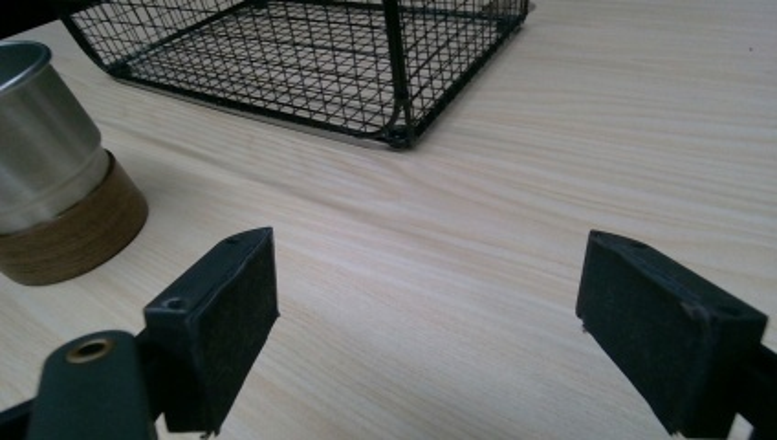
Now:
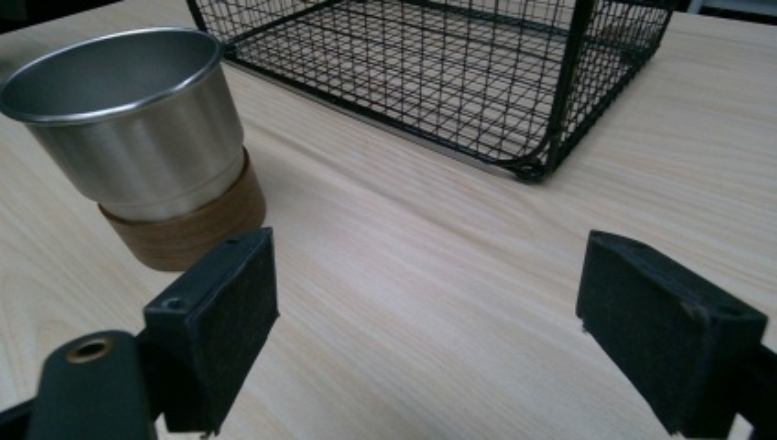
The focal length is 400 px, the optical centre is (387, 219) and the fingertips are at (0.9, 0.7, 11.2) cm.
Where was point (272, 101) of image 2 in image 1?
[162, 112]
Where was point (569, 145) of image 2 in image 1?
[436, 111]
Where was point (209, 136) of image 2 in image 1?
[50, 135]
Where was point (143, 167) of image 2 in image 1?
out of view
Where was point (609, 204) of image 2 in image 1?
[473, 158]
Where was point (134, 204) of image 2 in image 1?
out of view
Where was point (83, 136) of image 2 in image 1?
out of view
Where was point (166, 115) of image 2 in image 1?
out of view
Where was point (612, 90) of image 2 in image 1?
[482, 57]
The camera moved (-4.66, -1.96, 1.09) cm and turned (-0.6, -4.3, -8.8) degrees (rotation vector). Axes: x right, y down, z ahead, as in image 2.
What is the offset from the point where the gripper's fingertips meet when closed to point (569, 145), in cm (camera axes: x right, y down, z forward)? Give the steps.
Same point in image 1: (436, 111)
Lens distortion: small
Corrected for the turn = (436, 111) rotated by (0.6, 4.3, 8.8) degrees = (484, 116)
Disparity in x = 484 - 569 = -85 px
Pixels from centre = 484 - 387 = 97 px
Depth = (focal length · move right - pixels from centre · move ahead) / disparity = (400 · (-4.66) - 97 · 1.09) / (-85) = (-1864 - 105.73) / (-85) = -1969.73 / (-85) = 23.2 cm
Right of the camera = (x - centre x) · depth / focal length = (569 - 387) · 23.2 / 400 = 10.6 cm
Down from the camera = (y - centre y) · depth / focal length = (145 - 219) · 23.2 / 400 = -4.3 cm
From the fingertips = (right, down, depth) - fingertips = (10.6, -4.3, 23.2) - (0.9, 0.7, 11.2) = (9.7, -5.0, 12.0) cm
Between the fingers? no
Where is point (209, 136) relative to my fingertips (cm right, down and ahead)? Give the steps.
Same point in image 1: (50, 135)
Lens distortion: small
Corrected for the turn = (50, 135) rotated by (0.6, 4.3, 8.8) degrees = (113, 90)
Disparity in x = 113 - 209 = -96 px
Pixels from centre = 113 - 387 = -274 px
Depth = (focal length · move right - pixels from centre · move ahead) / disparity = (400 · (-4.66) - (-274) · 1.09) / (-96) = (-1864 - (-298.66)) / (-96) = -1565.34 / (-96) = 16.3 cm
Right of the camera = (x - centre x) · depth / focal length = (209 - 387) · 16.3 / 400 = -7.3 cm
Down from the camera = (y - centre y) · depth / focal length = (136 - 219) · 16.3 / 400 = -3.4 cm
From the fingertips = (right, down, depth) - fingertips = (-7.3, -3.4, 16.3) - (0.9, 0.7, 11.2) = (-8.2, -4.1, 5.1) cm
Between the fingers? no
